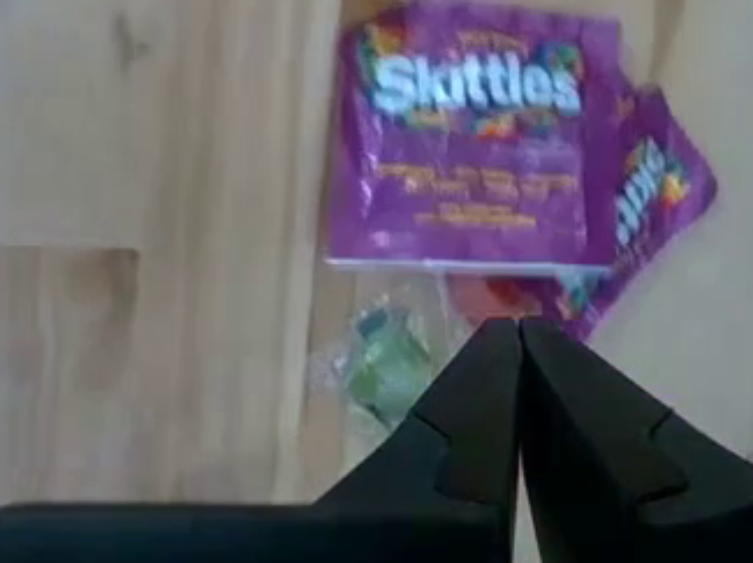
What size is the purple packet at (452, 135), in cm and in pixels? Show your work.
True span ≈ 7.9 cm
Edge pixels: (339, 129), (612, 144)
Apparent span = √((612 - 339)² + (144 - 129)²) = 273 px
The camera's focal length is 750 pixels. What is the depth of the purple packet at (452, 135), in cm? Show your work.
Depth = focal length × true span / apparent span = 750 × 7.9 / 273 = 21.7 cm
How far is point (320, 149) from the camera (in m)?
0.199
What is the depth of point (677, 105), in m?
0.247
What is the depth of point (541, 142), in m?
0.209
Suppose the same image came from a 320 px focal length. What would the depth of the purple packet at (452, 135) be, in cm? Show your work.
Depth = focal length × true span / apparent span = 320 × 7.9 / 273 = 9.3 cm
